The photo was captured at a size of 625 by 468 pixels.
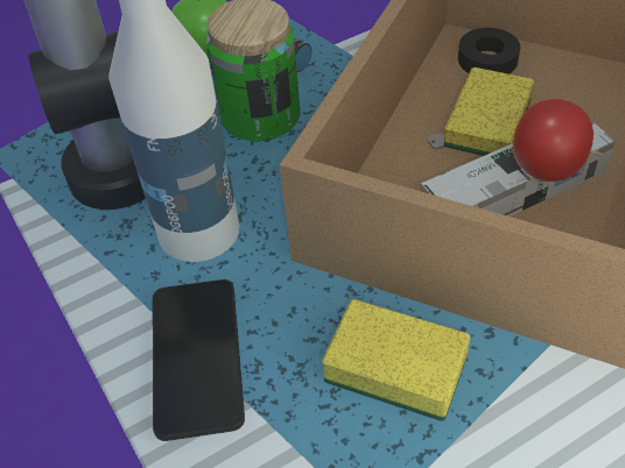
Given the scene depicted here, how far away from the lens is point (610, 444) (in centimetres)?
60.7

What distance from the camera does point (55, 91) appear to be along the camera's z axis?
0.695 meters

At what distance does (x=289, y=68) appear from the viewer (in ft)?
2.608

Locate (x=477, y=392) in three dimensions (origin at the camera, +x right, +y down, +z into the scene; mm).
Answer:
(130, 125, 641)

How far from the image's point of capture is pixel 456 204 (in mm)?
612

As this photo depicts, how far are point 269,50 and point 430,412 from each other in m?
0.362

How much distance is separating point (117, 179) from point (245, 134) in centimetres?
14.0

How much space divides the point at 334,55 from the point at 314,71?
36 mm

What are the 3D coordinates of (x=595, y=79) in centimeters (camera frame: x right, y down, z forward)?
(30.3, -16.6, 87.7)

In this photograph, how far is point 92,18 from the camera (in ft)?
2.266

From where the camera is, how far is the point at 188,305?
0.703 m

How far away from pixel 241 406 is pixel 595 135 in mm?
409

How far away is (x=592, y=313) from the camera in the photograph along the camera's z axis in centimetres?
61.7

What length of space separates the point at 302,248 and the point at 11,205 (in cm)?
29.9

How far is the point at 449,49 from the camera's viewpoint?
0.924m

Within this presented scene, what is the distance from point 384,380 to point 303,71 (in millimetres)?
422

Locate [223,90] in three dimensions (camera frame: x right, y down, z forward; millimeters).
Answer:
(-87, -140, 804)

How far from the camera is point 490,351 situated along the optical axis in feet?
2.184
